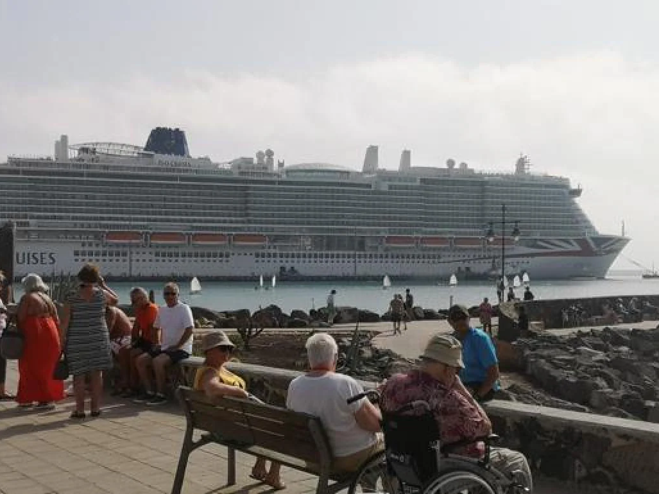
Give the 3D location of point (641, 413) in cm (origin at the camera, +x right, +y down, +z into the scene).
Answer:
(497, 265, 1319)

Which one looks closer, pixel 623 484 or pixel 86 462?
pixel 623 484

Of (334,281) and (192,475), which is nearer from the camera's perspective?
(192,475)

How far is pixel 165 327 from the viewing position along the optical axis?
7680mm

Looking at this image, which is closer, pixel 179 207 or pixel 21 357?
pixel 21 357

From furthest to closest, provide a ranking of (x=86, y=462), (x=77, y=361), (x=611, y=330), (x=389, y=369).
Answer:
(x=611, y=330), (x=389, y=369), (x=77, y=361), (x=86, y=462)

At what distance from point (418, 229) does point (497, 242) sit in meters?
7.80

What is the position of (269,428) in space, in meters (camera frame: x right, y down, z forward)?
(-0.31, 0.93, 4.22)

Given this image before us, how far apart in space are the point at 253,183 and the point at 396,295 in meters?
50.8

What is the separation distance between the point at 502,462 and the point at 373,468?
62 centimetres

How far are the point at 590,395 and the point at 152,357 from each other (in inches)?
375

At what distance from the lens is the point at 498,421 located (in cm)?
515

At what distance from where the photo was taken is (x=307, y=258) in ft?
246

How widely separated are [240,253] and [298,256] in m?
5.44

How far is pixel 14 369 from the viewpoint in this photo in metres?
10.5

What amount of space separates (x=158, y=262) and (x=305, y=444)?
223 feet

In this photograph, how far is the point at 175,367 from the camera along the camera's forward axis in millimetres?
7704

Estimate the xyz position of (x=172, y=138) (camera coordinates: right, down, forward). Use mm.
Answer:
(-14906, -10293, 78613)

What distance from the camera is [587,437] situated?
4.66 metres

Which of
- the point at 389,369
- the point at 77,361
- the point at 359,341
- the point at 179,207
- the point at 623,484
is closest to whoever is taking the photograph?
the point at 623,484

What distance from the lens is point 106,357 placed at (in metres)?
7.09

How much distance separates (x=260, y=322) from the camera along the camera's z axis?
2508cm

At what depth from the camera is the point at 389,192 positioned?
7915 cm
